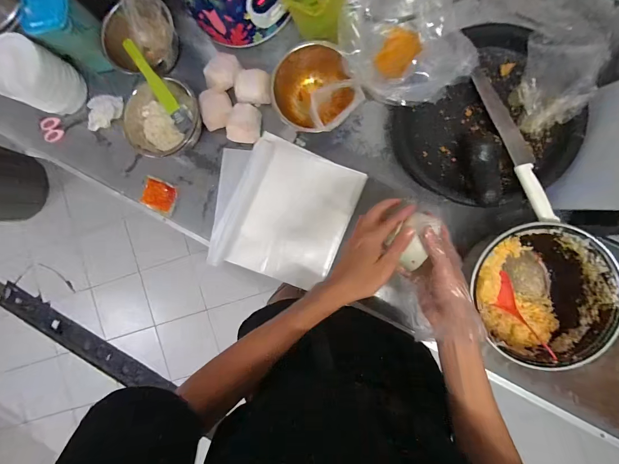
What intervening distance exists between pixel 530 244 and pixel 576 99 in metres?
0.269

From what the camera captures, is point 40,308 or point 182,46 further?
point 40,308

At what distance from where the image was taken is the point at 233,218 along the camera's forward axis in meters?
0.653

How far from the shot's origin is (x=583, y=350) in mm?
479

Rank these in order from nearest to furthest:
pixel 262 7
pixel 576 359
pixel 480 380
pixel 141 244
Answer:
1. pixel 480 380
2. pixel 576 359
3. pixel 262 7
4. pixel 141 244

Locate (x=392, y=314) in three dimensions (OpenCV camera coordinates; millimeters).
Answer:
(182, 180, 636)

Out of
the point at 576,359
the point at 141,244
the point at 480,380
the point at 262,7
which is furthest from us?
the point at 141,244

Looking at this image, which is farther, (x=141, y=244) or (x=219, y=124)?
(x=141, y=244)

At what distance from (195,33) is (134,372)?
1643mm

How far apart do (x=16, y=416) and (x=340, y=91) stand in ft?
9.204

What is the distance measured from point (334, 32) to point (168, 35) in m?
0.359

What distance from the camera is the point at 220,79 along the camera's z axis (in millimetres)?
645

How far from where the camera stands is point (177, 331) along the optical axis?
153.7 cm

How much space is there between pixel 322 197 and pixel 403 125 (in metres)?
0.217

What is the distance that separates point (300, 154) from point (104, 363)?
171.4 cm

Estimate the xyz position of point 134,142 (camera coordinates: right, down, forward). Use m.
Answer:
(-0.383, -0.195, 0.638)

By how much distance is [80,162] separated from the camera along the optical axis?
2.287 ft

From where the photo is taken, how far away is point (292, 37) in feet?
2.264

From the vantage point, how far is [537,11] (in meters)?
0.608

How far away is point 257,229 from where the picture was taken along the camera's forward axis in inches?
25.23

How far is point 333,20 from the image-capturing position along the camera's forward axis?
53.2 cm

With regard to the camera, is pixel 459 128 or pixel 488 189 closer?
pixel 488 189

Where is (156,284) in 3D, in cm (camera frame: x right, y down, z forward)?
(-81.0, 28.0, 154.5)
